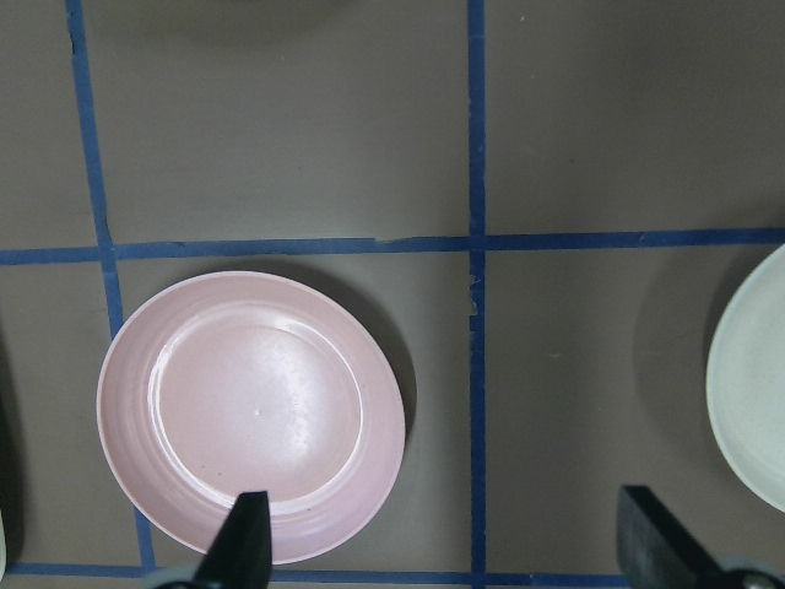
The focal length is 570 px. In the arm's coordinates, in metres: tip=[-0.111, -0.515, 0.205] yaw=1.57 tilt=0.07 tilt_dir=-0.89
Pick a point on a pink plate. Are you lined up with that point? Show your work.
Pink plate: at (241, 383)
Going straight down, the gripper lands at: (434, 331)
Offset right in the picture ≈ -0.133 m
Offset up in the picture ≈ -0.034 m
Picture right, in the arm's axes = (cos(yaw), sin(yaw)) = (cos(1.57), sin(1.57)) = (0.001, 1.000)
Picture up, in the arm's axes = (-sin(yaw), cos(yaw)) = (-1.000, 0.001)
Move = offset right · picture right + offset up · picture up = -0.133 · (0.001, 1.000) + (-0.034) · (-1.000, 0.001) = (0.034, -0.133) m
Goal = tip + move = (-0.111, -0.515) + (0.034, -0.133) = (-0.077, -0.648) m
Length of the move = √(0.034² + (-0.133)²) = 0.137 m
Lined up (within 0.02 m)? 0.137 ≥ 0.02, so no
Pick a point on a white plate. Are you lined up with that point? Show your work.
White plate: at (745, 373)
Going straight down, the gripper lands at: (434, 331)
Offset right in the picture ≈ 0.197 m
Offset up in the picture ≈ -0.027 m
Picture right, in the arm's axes = (cos(yaw), sin(yaw)) = (cos(1.57), sin(1.57)) = (0.001, 1.000)
Picture up, in the arm's axes = (-sin(yaw), cos(yaw)) = (-1.000, 0.001)
Move = offset right · picture right + offset up · picture up = 0.197 · (0.001, 1.000) + (-0.027) · (-1.000, 0.001) = (0.027, 0.197) m
Goal = tip + move = (-0.111, -0.515) + (0.027, 0.197) = (-0.084, -0.318) m
Length of the move = √(0.027² + 0.197²) = 0.199 m
Lined up (within 0.02 m)? 0.199 ≥ 0.02, so no
